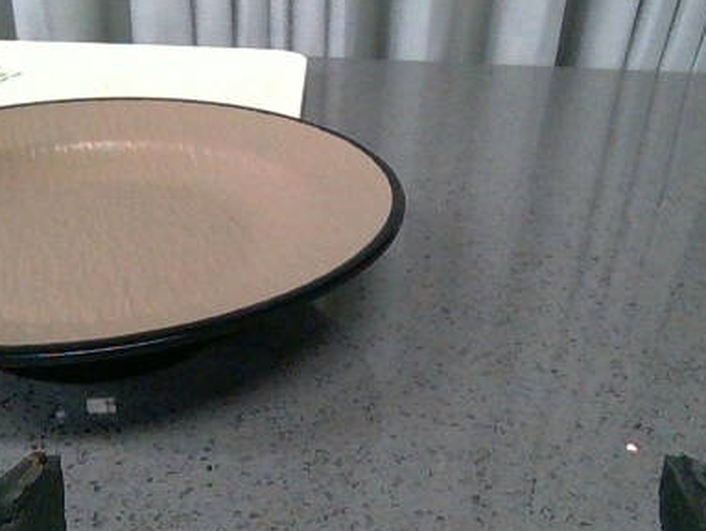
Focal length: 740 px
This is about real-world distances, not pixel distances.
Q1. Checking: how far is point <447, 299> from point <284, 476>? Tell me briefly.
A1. Roughly 124mm.

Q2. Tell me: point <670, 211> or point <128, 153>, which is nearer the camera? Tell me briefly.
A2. Point <128, 153>, it seems.

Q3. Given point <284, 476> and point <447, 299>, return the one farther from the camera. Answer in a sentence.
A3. That would be point <447, 299>.

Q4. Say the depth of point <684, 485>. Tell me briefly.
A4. 97mm or so.

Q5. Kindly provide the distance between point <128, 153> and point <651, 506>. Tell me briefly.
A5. Best guess: 258mm.

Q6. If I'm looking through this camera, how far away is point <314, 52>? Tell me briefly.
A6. Estimated at 713mm.

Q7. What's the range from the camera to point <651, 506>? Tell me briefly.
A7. Close to 204mm.

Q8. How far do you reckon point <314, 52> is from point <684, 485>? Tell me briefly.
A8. About 662mm apart.

